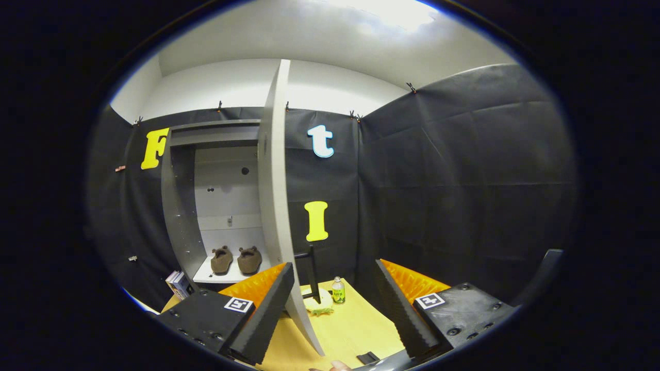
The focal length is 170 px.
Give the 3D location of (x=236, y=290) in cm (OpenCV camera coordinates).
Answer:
(-6.7, 7.8, 8.2)

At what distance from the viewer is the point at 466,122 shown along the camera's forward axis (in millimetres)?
544

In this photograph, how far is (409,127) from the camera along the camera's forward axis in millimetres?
887

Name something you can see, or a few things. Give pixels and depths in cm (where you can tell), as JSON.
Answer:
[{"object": "grey shoe cabinet", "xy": [180, 206]}, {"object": "wooden table", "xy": [350, 330]}, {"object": "green label", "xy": [338, 293], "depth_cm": 52.9}, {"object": "cabinet door", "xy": [273, 196]}]

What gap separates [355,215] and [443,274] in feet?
2.763

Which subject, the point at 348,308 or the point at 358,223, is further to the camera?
the point at 358,223

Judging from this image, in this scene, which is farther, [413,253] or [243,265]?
[413,253]

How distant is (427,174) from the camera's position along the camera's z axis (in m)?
0.801

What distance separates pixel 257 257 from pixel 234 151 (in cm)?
57.0

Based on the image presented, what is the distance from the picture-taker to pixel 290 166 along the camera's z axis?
1.110 metres

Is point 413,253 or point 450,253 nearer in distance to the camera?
point 450,253

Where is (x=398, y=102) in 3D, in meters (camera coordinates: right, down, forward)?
(0.436, -0.697, 0.936)

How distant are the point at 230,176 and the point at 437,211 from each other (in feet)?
3.401

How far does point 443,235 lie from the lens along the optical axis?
0.693 m

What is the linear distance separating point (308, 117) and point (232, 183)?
33.32 inches

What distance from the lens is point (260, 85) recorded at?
1.003m

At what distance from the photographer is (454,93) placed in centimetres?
55.1

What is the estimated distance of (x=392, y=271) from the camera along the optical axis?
11.6cm
